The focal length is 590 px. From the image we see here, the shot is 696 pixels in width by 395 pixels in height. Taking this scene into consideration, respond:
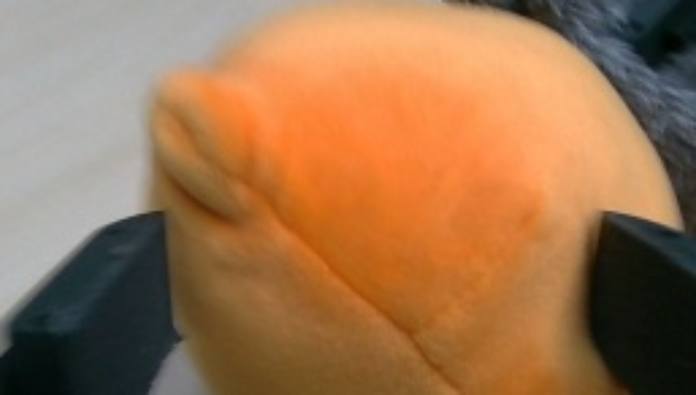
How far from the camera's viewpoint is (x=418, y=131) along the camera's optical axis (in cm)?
9.2

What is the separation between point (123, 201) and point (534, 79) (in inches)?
6.41

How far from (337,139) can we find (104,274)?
0.039 meters

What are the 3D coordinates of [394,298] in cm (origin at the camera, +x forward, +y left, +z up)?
(8.8, -0.7, -1.5)

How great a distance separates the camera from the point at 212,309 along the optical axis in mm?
93

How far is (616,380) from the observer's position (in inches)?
3.65

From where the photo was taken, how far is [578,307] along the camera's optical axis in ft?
0.307

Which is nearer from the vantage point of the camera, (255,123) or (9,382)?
(9,382)

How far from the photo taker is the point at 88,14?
12.43 inches

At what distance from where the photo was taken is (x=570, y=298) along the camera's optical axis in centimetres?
9.3

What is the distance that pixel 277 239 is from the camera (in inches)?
3.51

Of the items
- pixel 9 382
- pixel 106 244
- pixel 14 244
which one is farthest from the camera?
pixel 14 244

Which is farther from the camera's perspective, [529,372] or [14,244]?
[14,244]

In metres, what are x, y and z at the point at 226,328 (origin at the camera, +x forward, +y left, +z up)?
(0.093, 0.019, -0.021)

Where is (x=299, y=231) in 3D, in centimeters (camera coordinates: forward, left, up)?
(8.9, 0.7, -0.5)

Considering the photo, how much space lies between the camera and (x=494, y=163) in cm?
9.1

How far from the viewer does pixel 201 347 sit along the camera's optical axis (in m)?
0.098

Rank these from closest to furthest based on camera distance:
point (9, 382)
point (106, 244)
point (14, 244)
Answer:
point (9, 382) < point (106, 244) < point (14, 244)

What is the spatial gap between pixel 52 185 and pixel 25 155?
22 millimetres

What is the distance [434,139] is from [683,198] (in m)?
0.110

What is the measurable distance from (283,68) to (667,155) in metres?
0.122
